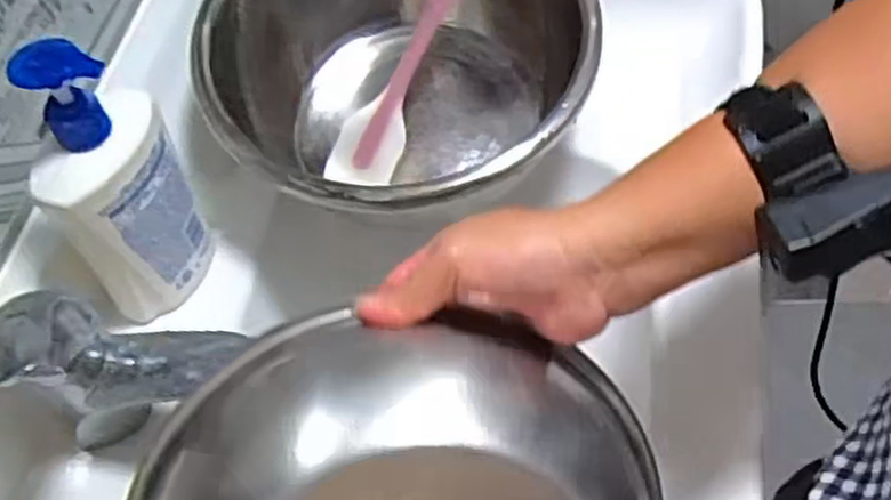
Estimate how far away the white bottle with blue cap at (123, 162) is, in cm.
51.8
